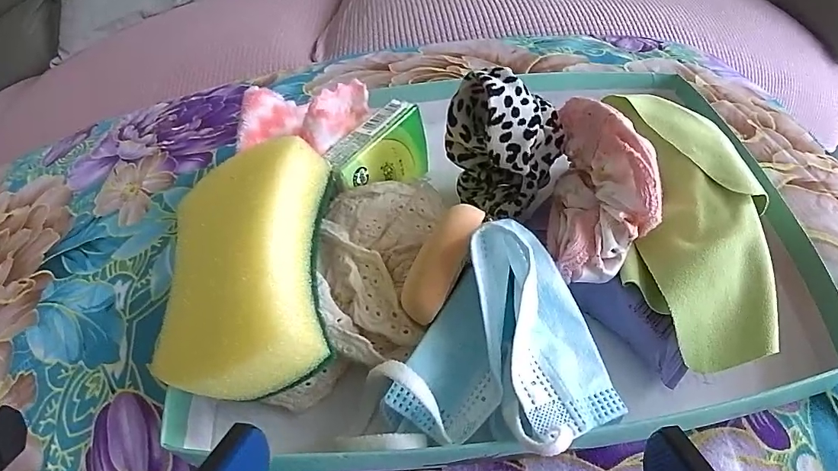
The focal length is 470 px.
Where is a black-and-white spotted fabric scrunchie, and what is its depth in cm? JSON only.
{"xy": [505, 134], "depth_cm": 17.5}
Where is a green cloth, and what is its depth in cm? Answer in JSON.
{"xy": [708, 268], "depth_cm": 16.3}
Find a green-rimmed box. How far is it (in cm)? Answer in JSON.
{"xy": [818, 338], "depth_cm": 17.1}
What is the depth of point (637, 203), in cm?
16.4
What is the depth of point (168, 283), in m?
0.237
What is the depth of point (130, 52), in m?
0.516
